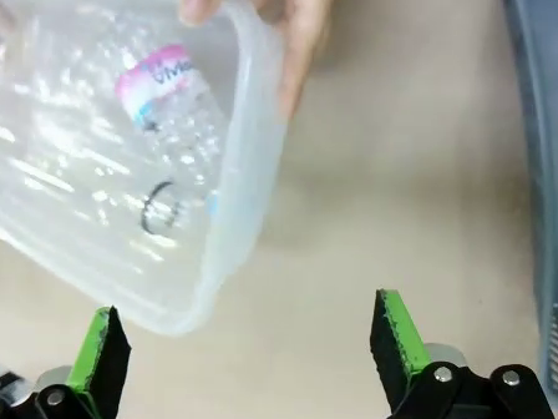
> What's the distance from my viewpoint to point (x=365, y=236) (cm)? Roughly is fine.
Around 37cm
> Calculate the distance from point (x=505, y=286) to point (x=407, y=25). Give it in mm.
Around 221mm
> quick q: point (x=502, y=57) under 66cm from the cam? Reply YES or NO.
YES
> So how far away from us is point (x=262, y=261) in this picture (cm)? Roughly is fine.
Around 42cm
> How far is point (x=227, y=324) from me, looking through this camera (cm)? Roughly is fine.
Around 45cm
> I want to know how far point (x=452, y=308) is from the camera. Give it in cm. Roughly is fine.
Around 36cm
